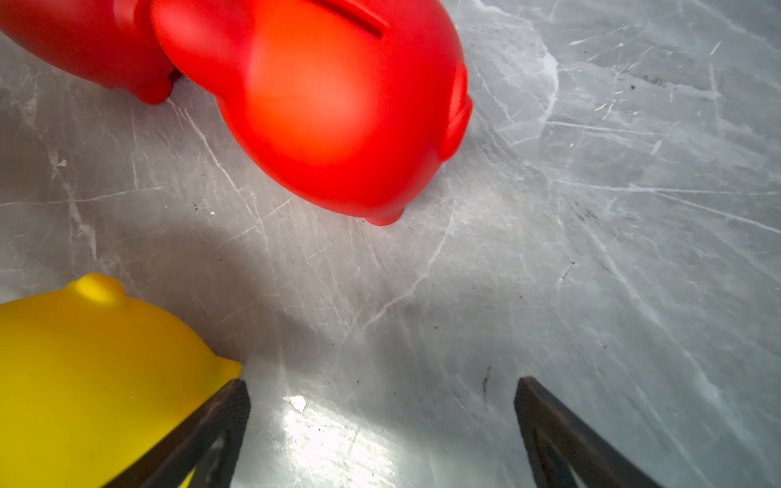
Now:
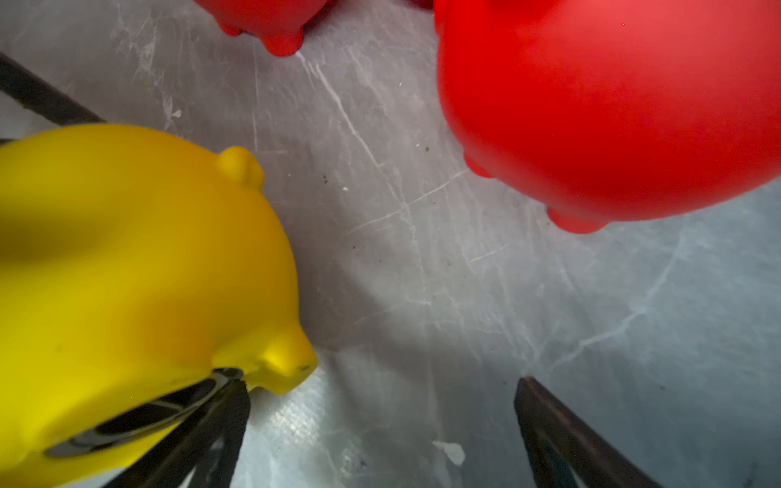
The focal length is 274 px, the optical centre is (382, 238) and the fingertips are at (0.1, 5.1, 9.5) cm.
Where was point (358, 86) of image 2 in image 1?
[220, 125]
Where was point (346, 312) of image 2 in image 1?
[216, 312]
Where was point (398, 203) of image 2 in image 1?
[254, 220]
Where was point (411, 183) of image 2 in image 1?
[264, 202]
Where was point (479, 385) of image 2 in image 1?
[316, 350]
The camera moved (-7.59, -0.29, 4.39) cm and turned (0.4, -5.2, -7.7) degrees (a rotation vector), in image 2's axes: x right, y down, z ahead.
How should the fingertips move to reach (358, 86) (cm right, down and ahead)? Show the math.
In image 1: (220, 125)
Lens distortion: small
Corrected for the turn = (220, 125) rotated by (-0.4, 5.2, 7.7) degrees = (268, 114)
Shift in x = 268 - 358 = -90 px
Pixels from centre = 268 - 382 = -114 px
Depth = (focal length × move right - pixels from centre × move ahead) / shift = (274 × (-7.59) - (-114) × 4.39) / (-90) = (-2079.66 - (-500.46)) / (-90) = -1579.2 / (-90) = 17.5 cm
Right of the camera ≈ -1.5 cm
Down from the camera ≈ -9.0 cm
Offset = (right, down, depth) - fingertips = (-1.5, -9.0, 17.5) - (0.1, 5.1, 9.5) = (-1.6, -14.1, 8.0) cm
Would closing now pinch that exact spot? no
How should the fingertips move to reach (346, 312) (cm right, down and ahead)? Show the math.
In image 1: (216, 312)
Lens distortion: small
Corrected for the turn = (216, 312) rotated by (-0.4, 5.2, 7.7) degrees = (240, 290)
Shift in x = 240 - 346 = -106 px
Pixels from centre = 240 - 382 = -142 px
Depth = (focal length × move right - pixels from centre × move ahead) / shift = (274 × (-7.59) - (-142) × 4.39) / (-106) = (-2079.66 - (-623.38)) / (-106) = -1456.28 / (-106) = 13.7 cm
Right of the camera ≈ -1.8 cm
Down from the camera ≈ 3.5 cm
Offset = (right, down, depth) - fingertips = (-1.8, 3.5, 13.7) - (0.1, 5.1, 9.5) = (-1.9, -1.6, 4.2) cm
Would closing now pinch that exact spot? no
